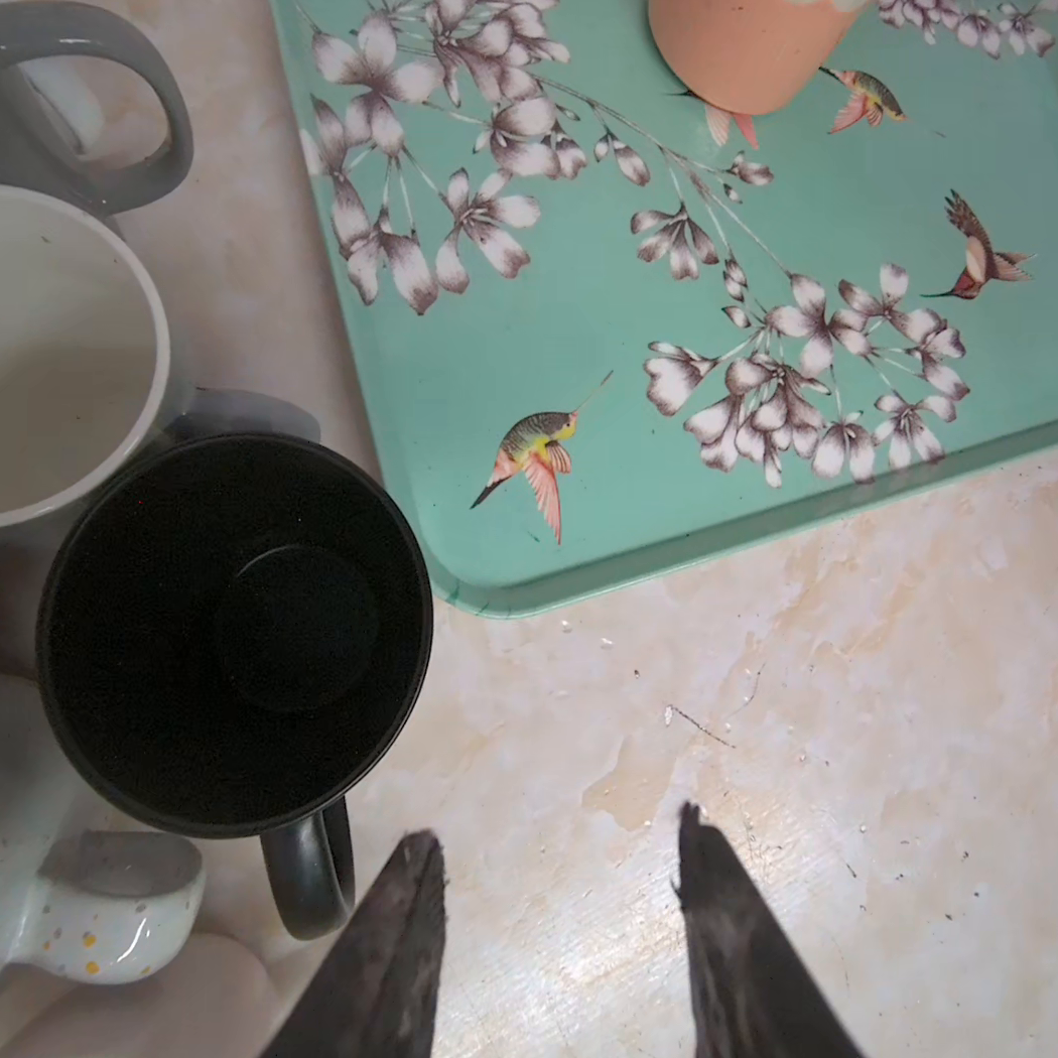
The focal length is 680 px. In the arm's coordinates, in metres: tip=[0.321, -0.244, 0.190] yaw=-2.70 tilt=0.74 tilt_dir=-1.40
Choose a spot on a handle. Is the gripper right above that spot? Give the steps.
Handle: pixel (305, 853)
Going straight down, the gripper lands at: (449, 745)
Gap right in the image ≈ -0.042 m
Gap up in the image ≈ -0.014 m
Image right, in the arm's axes = (cos(yaw), sin(yaw)) = (cos(-2.70), sin(-2.70)) = (-0.904, -0.427)
Image up, in the arm's axes = (-sin(yaw), cos(yaw)) = (0.427, -0.904)
Move = gap right × image right + gap up × image up = -0.042 × (-0.904, -0.427) + (-0.014) × (0.427, -0.904) = (0.032, 0.031) m
Goal = tip + move = (0.321, -0.244) + (0.032, 0.031) = (0.353, -0.213) m
Length of the move = √(0.032² + 0.031²) = 0.045 m
Lined up (within 0.02 m)? 0.045 ≥ 0.02, so no
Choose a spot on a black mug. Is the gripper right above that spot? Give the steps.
Black mug: pixel (238, 623)
Going straight down, the gripper lands at: (449, 745)
Gap right in the image ≈ -0.079 m
Gap up in the image ≈ 0.043 m
Image right, in the arm's axes = (cos(yaw), sin(yaw)) = (cos(-2.70), sin(-2.70)) = (-0.904, -0.427)
Image up, in the arm's axes = (-sin(yaw), cos(yaw)) = (0.427, -0.904)
Move = gap right × image right + gap up × image up = -0.079 × (-0.904, -0.427) + 0.043 × (0.427, -0.904) = (0.090, -0.005) m
Goal = tip + move = (0.321, -0.244) + (0.090, -0.005) = (0.411, -0.249) m
Length of the move = √(0.090² + (-0.005)²) = 0.090 m
Lined up (within 0.02 m)? 0.090 ≥ 0.02, so no
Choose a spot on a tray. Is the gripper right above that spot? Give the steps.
Tray: pixel (433, 13)
Going straight down, the gripper lands at: (449, 745)
Gap right in the image ≈ -0.018 m
Gap up in the image ≈ 0.306 m
Image right, in the arm's axes = (cos(yaw), sin(yaw)) = (cos(-2.70), sin(-2.70)) = (-0.904, -0.427)
Image up, in the arm's axes = (-sin(yaw), cos(yaw)) = (0.427, -0.904)
Move = gap right × image right + gap up × image up = -0.018 × (-0.904, -0.427) + 0.306 × (0.427, -0.904) = (0.147, -0.269) m
Goal = tip + move = (0.321, -0.244) + (0.147, -0.269) = (0.468, -0.513) m
Length of the move = √(0.147² + (-0.269)²) = 0.307 m
Lined up (within 0.02 m)? 0.307 ≥ 0.02, so no
